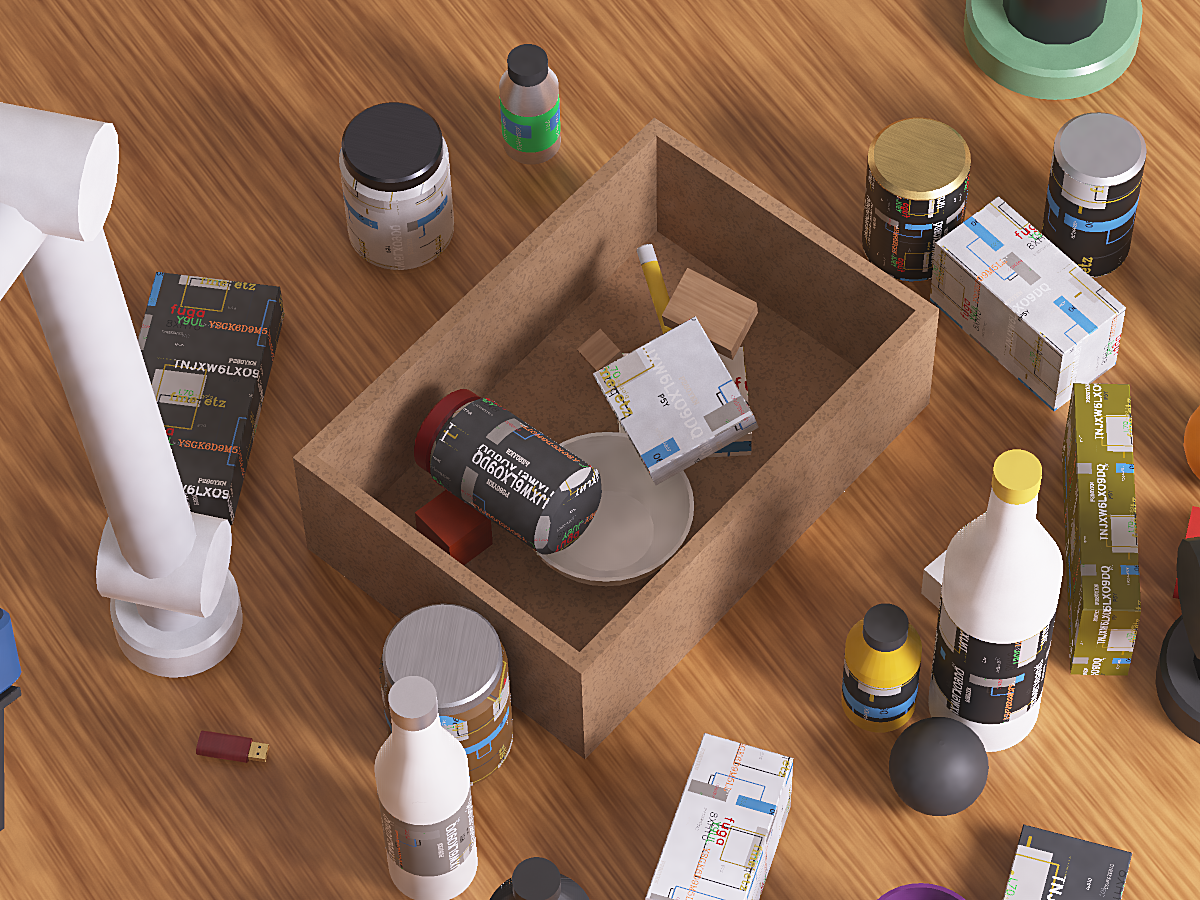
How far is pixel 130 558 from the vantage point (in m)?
2.468

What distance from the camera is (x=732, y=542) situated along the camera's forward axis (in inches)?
99.08

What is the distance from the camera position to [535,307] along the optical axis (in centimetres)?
266.9

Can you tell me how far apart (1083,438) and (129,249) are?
0.730m

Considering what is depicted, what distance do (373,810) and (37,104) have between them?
2.188 ft

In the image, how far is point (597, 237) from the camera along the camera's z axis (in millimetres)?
2686

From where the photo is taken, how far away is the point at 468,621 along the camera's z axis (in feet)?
8.055

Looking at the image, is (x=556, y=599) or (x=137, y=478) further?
(x=556, y=599)

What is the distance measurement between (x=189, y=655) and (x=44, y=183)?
58.2 cm

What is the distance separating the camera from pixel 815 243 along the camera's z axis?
2.613 meters

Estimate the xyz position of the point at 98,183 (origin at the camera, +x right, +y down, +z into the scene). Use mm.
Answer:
(-280, -149, 2067)

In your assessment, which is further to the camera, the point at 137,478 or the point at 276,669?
the point at 276,669

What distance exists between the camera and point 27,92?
9.345ft

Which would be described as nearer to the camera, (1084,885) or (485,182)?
(1084,885)

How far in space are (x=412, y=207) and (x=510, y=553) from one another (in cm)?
26.8

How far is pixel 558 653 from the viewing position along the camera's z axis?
243.8 centimetres

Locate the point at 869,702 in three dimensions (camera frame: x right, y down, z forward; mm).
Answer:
(182, 171, 2505)
